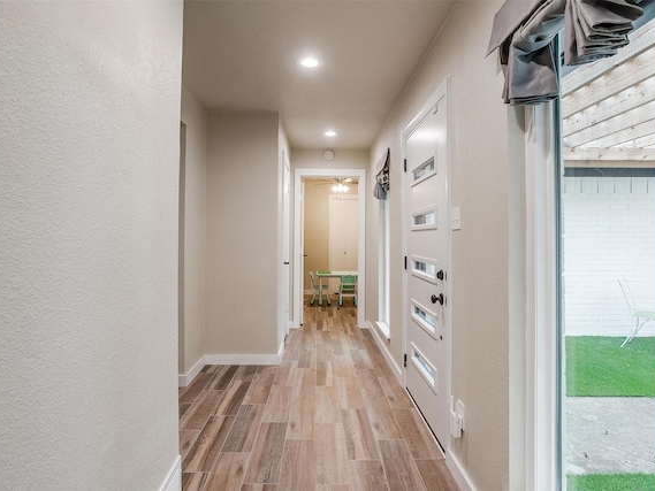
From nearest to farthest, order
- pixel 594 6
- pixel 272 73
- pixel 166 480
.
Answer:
pixel 594 6, pixel 166 480, pixel 272 73

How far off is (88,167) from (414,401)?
8.27ft

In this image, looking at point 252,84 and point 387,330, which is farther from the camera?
point 387,330

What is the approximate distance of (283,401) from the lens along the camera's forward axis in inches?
107

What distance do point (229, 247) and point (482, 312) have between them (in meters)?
2.61

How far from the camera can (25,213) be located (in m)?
0.76

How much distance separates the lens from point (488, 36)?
1.55 metres

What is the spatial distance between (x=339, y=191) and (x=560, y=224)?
6.60m

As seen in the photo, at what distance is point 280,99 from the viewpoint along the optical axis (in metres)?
3.25

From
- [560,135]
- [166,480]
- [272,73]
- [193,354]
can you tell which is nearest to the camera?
[560,135]

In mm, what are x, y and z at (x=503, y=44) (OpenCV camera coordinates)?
(682, -778, 1359)

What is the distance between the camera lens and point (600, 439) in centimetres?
114

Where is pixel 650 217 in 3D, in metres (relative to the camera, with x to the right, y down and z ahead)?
(0.88, -0.07, 0.95)

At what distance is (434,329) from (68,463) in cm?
185

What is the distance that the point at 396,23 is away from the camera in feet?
6.86

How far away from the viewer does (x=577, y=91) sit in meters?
1.23

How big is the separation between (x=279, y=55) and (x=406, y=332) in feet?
7.51

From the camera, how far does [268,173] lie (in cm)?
356

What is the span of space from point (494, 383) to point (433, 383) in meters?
0.81

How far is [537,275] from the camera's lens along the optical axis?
4.34ft

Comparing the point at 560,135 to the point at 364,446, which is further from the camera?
the point at 364,446

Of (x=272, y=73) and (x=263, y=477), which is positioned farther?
(x=272, y=73)

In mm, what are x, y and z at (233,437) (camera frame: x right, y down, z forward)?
(-580, 1185, 2200)
